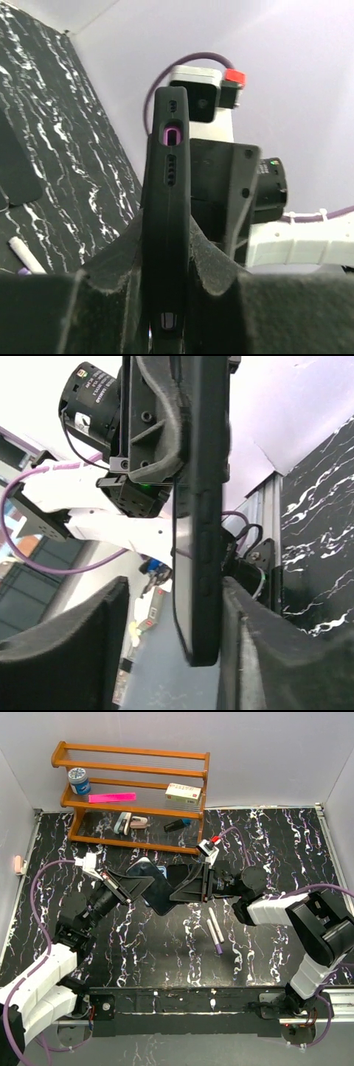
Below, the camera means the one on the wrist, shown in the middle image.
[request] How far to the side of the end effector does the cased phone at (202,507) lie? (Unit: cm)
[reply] right: 1.3
